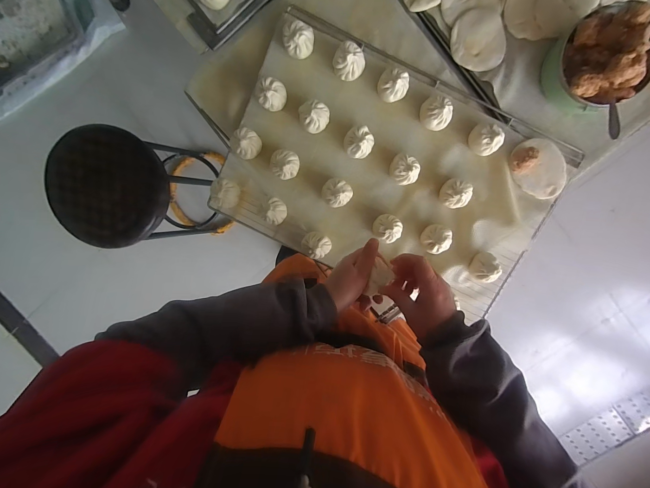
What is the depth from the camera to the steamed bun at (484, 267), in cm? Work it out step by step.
Edges: (468, 268), (501, 268)
Actual span parallel to the image plane ~ 6.2 cm
Span in pixels = 501 - 468 = 33 px
Focal length ~ 280 px
Distance from the camera = focal length * actual span / span in pixels = 280 * 6.2 / 33 = 52.6 cm
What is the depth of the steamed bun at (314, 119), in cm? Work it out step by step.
Edges: (314, 99), (314, 134)
Actual span parallel to the image plane ~ 6.1 cm
Span in pixels = 134 - 99 = 35 px
Distance from the camera = focal length * actual span / span in pixels = 280 * 6.1 / 35 = 48.8 cm
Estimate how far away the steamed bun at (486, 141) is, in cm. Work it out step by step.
Edges: (467, 139), (504, 139)
Actual span parallel to the image plane ~ 6.5 cm
Span in pixels = 504 - 467 = 37 px
Distance from the camera = focal length * actual span / span in pixels = 280 * 6.5 / 37 = 49.2 cm
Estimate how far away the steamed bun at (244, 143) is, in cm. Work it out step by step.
Edges: (245, 126), (245, 160)
Actual span parallel to the image plane ~ 6.1 cm
Span in pixels = 160 - 126 = 34 px
Distance from the camera = focal length * actual span / span in pixels = 280 * 6.1 / 34 = 50.2 cm
